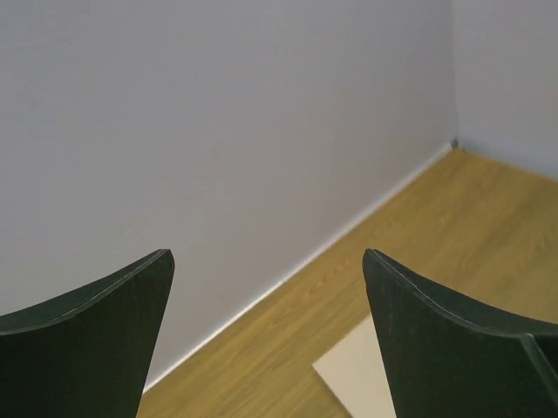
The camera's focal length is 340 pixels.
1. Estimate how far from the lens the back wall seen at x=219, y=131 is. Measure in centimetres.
roughly 51.5 cm
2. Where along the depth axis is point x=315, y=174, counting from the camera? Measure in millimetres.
roughly 651 mm
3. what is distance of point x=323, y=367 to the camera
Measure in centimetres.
roughly 55.8 cm
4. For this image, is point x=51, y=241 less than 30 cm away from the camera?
no
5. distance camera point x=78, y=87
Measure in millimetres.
roughly 403 mm
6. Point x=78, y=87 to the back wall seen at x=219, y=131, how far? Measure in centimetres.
roughly 18.8 cm
